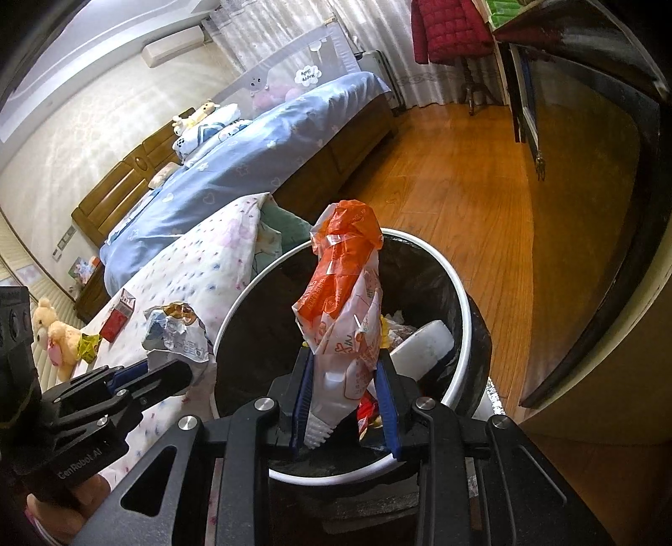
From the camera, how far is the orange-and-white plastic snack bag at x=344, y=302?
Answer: approx. 5 inches
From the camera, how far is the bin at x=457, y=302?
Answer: approx. 6 inches
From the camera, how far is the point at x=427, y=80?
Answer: approx. 62 inches
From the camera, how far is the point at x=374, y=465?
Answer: approx. 4 inches
